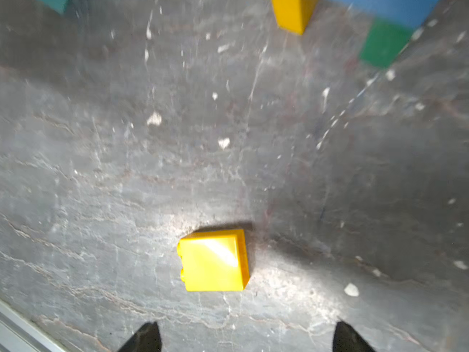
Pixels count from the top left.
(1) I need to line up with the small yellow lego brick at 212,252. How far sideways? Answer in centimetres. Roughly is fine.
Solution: left 2 cm
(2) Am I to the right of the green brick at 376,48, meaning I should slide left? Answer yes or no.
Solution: no
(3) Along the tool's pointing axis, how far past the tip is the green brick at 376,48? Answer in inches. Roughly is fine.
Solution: 3 in
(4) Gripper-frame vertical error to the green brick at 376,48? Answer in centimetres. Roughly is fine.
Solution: up 9 cm
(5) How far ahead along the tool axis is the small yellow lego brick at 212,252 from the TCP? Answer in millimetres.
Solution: 52 mm
